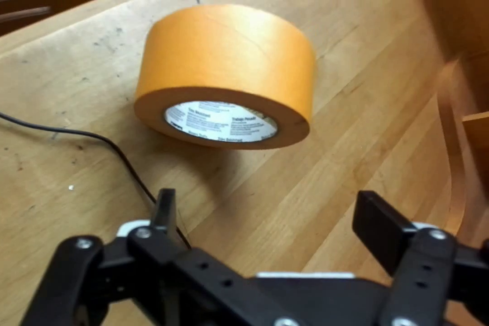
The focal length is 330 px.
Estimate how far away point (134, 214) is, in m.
0.25
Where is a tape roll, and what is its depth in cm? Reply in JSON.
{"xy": [226, 77], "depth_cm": 16.6}
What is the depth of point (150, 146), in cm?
26.2
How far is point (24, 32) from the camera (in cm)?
22.5
